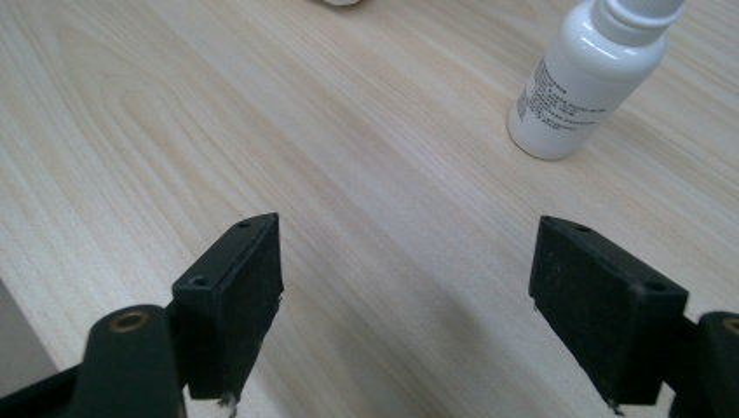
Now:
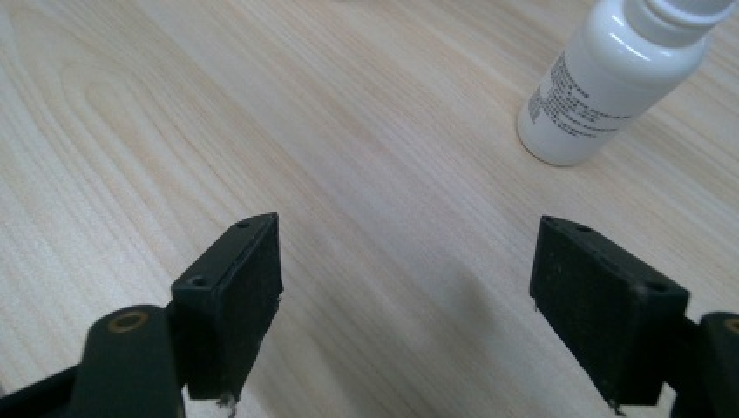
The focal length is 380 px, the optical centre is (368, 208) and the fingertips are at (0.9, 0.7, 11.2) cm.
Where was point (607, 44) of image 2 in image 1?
[580, 46]
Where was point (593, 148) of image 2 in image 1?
[576, 143]
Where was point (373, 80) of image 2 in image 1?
[377, 87]
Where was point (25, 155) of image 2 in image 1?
[69, 154]
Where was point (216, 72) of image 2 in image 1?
[237, 81]
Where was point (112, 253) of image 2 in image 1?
[144, 238]
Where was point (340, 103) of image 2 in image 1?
[348, 107]
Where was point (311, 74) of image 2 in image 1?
[321, 81]
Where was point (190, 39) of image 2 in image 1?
[214, 53]
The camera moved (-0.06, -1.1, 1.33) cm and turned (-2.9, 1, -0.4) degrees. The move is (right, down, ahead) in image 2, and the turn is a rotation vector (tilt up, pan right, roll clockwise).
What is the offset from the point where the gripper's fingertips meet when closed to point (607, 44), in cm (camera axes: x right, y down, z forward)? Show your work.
Same point in image 1: (580, 46)
Lens distortion: small
Without the rotation = (580, 46) rotated by (2.9, -1, 0.4) degrees = (577, 26)
Shift in x = 577 - 607 = -30 px
Pixels from centre = 577 - 368 = 209 px
Depth = (focal length · move right - pixels from centre · move ahead) / shift = (380 · (-0.06) - 209 · 1.33) / (-30) = (-22.8 - 277.97) / (-30) = -300.77 / (-30) = 10.0 cm
Right of the camera = (x - centre x) · depth / focal length = (607 - 368) · 10.0 / 380 = 6.3 cm
Down from the camera = (y - centre y) · depth / focal length = (44 - 208) · 10.0 / 380 = -4.3 cm
Offset = (right, down, depth) - fingertips = (6.3, -4.3, 10.0) - (0.9, 0.7, 11.2) = (5.4, -5.0, -1.2) cm
Between the fingers? no
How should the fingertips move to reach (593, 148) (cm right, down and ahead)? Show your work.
Same point in image 1: (576, 143)
Lens distortion: small
Without the rotation = (576, 143) rotated by (2.9, -1, 0.4) degrees = (570, 125)
Shift in x = 570 - 593 = -23 px
Pixels from centre = 570 - 368 = 202 px
Depth = (focal length · move right - pixels from centre · move ahead) / shift = (380 · (-0.06) - 202 · 1.33) / (-23) = (-22.8 - 268.66) / (-23) = -291.46 / (-23) = 12.7 cm
Right of the camera = (x - centre x) · depth / focal length = (593 - 368) · 12.7 / 380 = 7.5 cm
Down from the camera = (y - centre y) · depth / focal length = (148 - 208) · 12.7 / 380 = -2.0 cm
Offset = (right, down, depth) - fingertips = (7.5, -2.0, 12.7) - (0.9, 0.7, 11.2) = (6.6, -2.7, 1.5) cm
Between the fingers? no
